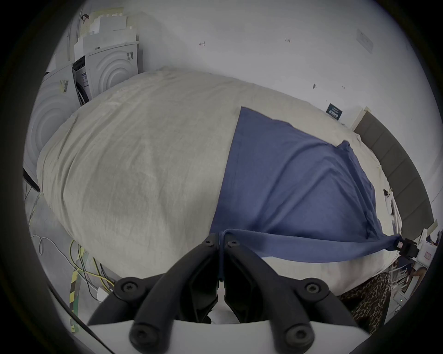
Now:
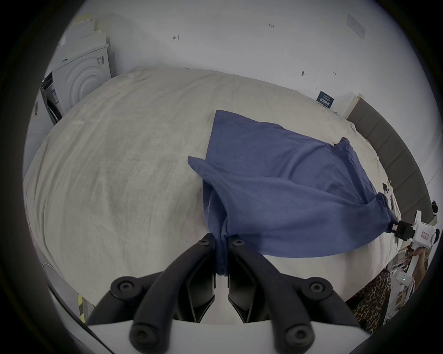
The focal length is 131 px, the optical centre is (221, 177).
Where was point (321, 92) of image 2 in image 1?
[330, 105]
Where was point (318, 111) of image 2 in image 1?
[325, 121]
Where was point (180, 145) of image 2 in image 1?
[213, 126]
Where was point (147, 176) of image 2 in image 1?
[187, 142]
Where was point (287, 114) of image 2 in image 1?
[297, 118]
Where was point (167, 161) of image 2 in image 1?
[204, 135]
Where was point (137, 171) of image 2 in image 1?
[179, 138]
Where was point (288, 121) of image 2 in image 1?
[297, 123]
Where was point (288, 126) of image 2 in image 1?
[296, 126]
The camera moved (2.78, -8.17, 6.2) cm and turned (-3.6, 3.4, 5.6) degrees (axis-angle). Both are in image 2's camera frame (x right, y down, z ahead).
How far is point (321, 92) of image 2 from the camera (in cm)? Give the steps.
Match in image 1: (330, 105)
Lens distortion: too large to triangulate
Estimated depth ≈ 73.3 cm
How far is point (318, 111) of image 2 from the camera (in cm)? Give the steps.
Match in image 1: (325, 121)
Lens distortion: too large to triangulate
Estimated depth ≈ 57.3 cm
